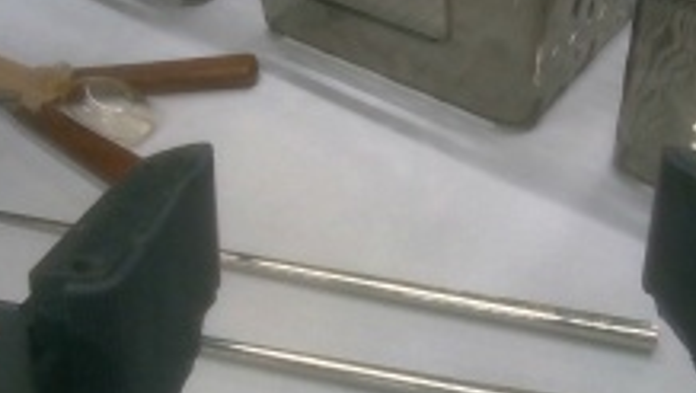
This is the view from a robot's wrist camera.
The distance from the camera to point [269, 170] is 27.5 centimetres.
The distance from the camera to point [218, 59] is 31.6 centimetres.
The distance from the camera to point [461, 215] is 24.8 centimetres.
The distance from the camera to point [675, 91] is 21.1 centimetres.
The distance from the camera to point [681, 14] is 19.3 centimetres.
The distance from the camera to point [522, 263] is 23.0 centimetres.
